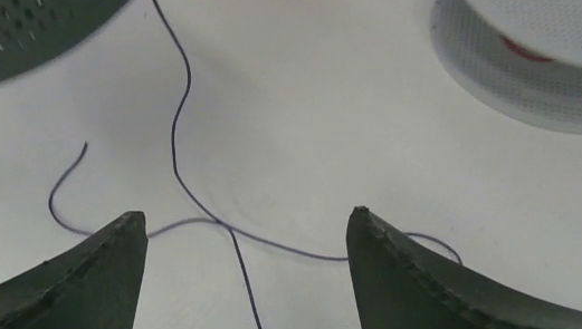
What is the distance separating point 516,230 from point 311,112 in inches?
6.35

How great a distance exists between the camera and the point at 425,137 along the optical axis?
14.09 inches

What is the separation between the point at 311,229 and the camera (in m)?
0.320

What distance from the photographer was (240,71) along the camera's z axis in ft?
1.296

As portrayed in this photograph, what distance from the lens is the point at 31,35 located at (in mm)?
134

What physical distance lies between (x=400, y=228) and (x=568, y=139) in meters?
0.142

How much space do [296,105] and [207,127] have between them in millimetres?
71

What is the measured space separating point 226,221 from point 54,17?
8.21 inches

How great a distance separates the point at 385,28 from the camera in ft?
1.368

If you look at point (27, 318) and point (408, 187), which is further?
point (408, 187)

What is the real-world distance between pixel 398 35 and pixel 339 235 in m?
0.191

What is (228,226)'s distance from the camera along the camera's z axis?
0.322 metres

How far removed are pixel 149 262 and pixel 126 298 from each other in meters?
0.199

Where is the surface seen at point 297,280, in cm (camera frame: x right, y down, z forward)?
(0.4, 7.2, 30.2)

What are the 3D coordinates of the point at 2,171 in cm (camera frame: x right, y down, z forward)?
(-21.9, 0.5, 34.7)

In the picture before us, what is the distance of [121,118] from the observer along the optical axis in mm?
371

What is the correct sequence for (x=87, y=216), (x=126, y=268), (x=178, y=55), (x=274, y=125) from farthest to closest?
(x=178, y=55), (x=274, y=125), (x=87, y=216), (x=126, y=268)

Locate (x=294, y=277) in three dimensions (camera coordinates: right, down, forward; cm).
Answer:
(0.1, 7.1, 30.3)

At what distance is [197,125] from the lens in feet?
1.202

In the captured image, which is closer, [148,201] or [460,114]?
[148,201]

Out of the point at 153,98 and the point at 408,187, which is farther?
the point at 153,98

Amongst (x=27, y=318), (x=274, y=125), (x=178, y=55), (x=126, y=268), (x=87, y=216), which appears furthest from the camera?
(x=178, y=55)

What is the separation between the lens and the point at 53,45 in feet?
0.452
